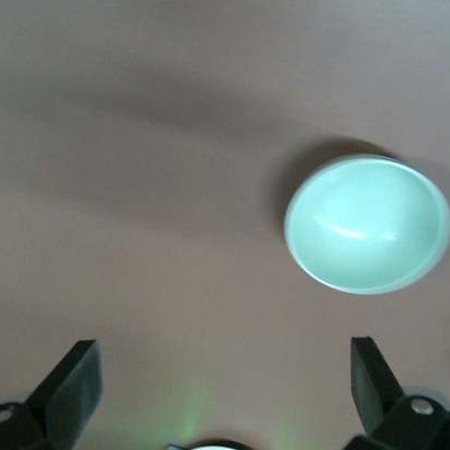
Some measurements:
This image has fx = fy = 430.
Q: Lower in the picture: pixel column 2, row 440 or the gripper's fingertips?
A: pixel column 2, row 440
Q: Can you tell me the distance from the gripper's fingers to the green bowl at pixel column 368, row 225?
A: 27.4 cm
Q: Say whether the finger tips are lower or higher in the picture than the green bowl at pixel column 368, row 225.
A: lower
